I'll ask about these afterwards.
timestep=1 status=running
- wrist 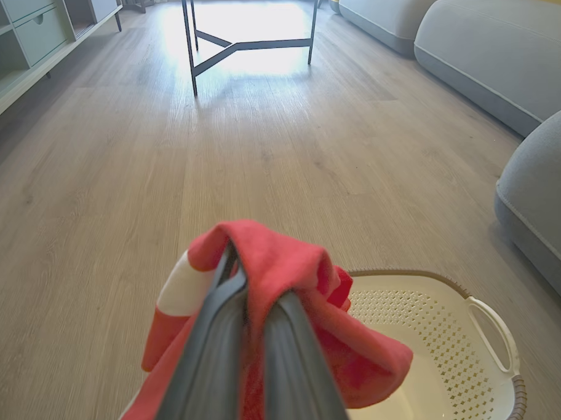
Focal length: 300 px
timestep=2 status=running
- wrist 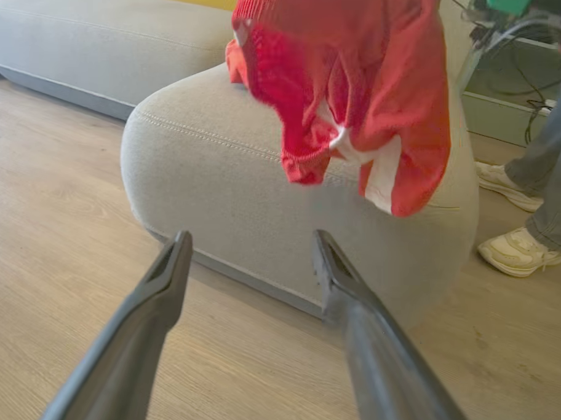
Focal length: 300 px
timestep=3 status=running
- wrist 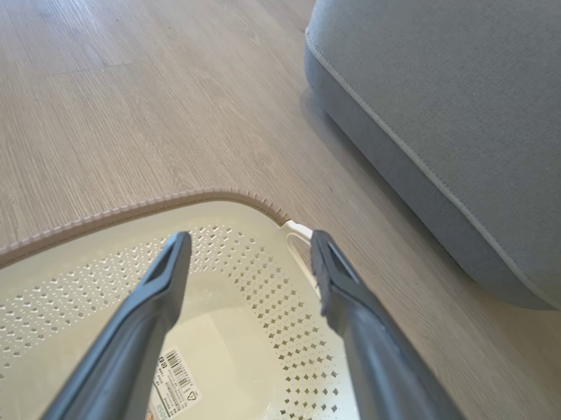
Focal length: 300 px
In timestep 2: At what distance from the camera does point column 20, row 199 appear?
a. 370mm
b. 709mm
b
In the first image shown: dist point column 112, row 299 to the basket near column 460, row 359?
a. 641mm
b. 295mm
a
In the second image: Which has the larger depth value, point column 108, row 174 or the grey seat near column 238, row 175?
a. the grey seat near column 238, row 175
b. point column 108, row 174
b
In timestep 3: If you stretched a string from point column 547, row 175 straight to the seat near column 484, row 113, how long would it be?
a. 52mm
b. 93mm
b
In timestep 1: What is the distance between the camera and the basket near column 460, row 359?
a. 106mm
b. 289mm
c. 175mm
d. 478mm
d
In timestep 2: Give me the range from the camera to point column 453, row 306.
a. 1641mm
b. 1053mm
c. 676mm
c
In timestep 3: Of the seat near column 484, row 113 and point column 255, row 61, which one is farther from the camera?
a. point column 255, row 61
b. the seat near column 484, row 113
a
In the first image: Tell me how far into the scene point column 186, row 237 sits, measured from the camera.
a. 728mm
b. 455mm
a
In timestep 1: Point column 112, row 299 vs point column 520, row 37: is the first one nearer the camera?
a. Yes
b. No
a
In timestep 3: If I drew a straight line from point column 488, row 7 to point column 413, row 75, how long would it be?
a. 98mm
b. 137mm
a
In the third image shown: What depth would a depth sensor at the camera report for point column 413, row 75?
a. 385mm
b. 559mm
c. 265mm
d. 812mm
a
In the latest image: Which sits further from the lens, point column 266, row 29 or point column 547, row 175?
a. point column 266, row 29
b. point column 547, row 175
a
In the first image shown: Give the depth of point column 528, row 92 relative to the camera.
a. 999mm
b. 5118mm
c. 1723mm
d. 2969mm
a
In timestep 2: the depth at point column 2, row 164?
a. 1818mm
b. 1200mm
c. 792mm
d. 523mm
c
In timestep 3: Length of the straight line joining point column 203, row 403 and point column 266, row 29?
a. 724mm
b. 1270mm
a
